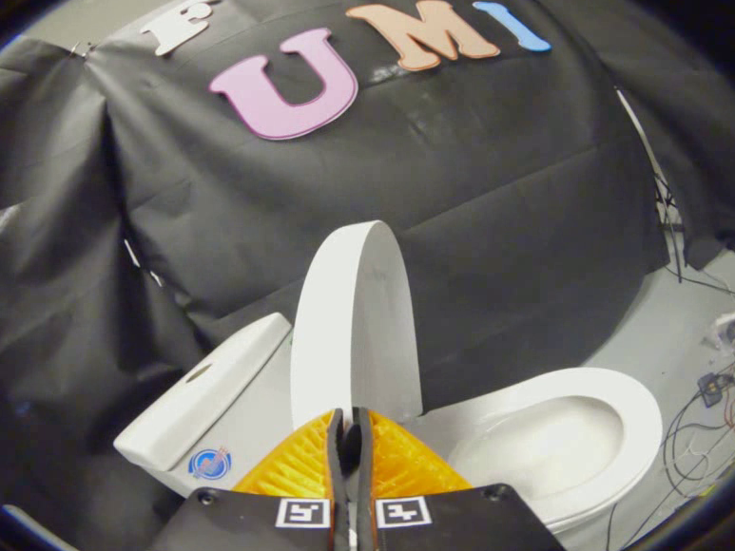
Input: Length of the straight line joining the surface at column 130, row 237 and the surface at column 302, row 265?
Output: 41.9 cm
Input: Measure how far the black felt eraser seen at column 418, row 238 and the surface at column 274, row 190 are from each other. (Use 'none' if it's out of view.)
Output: none
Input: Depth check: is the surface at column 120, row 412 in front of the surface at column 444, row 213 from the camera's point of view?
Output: yes
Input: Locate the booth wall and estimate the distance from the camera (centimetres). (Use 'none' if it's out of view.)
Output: column 463, row 215, 63.0 cm
